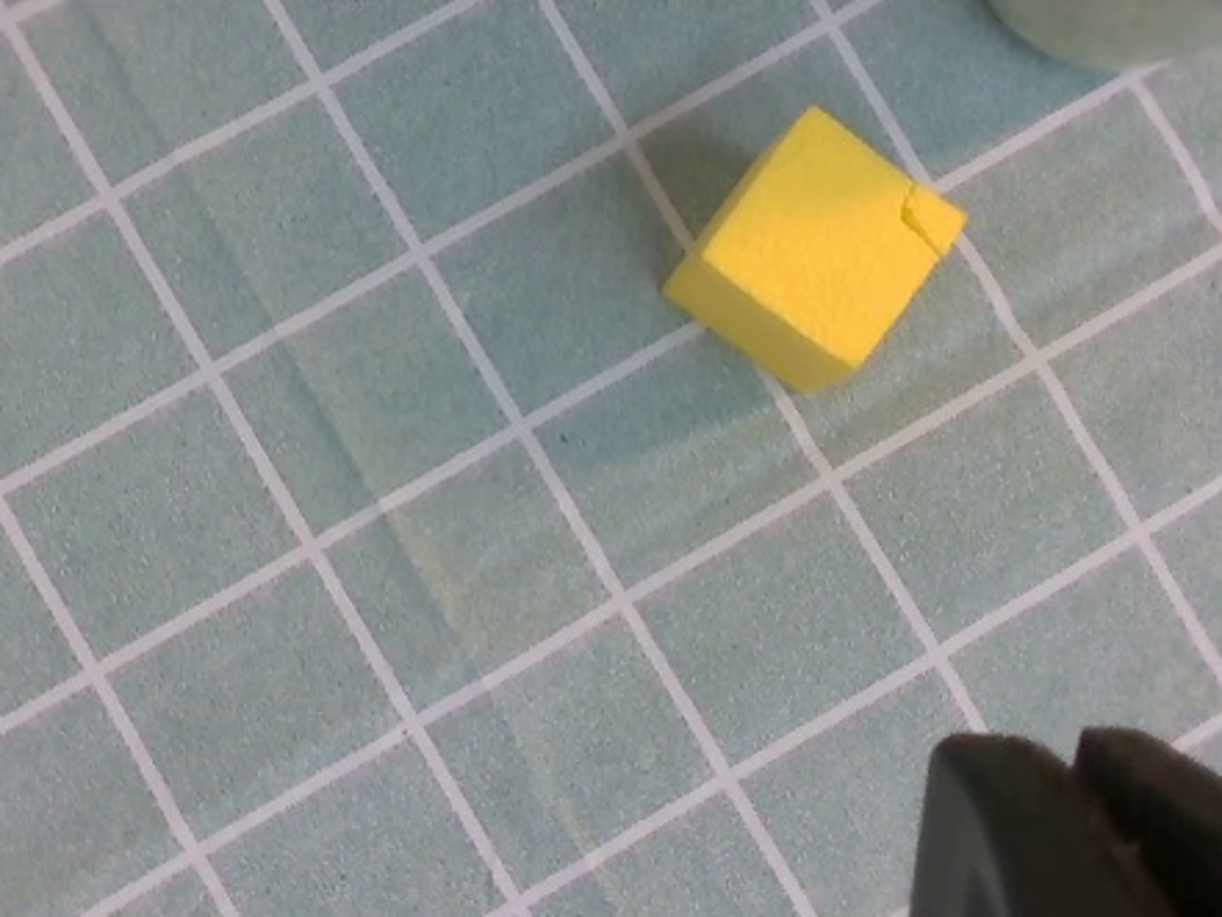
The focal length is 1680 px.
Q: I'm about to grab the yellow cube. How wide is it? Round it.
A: about 0.04 meters
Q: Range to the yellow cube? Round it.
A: about 0.31 meters
